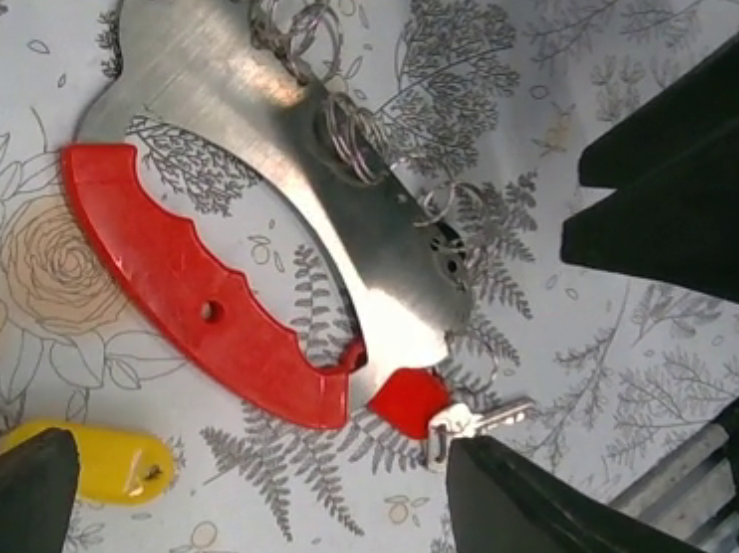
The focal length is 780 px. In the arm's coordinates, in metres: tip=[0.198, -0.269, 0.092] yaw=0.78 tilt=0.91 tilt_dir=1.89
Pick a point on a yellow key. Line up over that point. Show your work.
Yellow key: pixel (96, 460)
Where the gripper would land: (119, 396)
Gap right in the image ≈ -0.009 m
Gap up in the image ≈ -0.016 m
Image right, in the arm's axes = (cos(yaw), sin(yaw)) = (cos(0.78), sin(0.78)) = (0.711, 0.703)
Image up, in the arm's axes = (-sin(yaw), cos(yaw)) = (-0.703, 0.711)
Move = gap right × image right + gap up × image up = -0.009 × (0.711, 0.703) + (-0.016) × (-0.703, 0.711) = (0.005, -0.018) m
Goal = tip + move = (0.198, -0.269) + (0.005, -0.018) = (0.203, -0.287) m
Distance to move = √(0.005² + (-0.018)²) = 0.019 m
Lined up to begin with (within 0.02 m)? 0.019 < 0.02, so yes
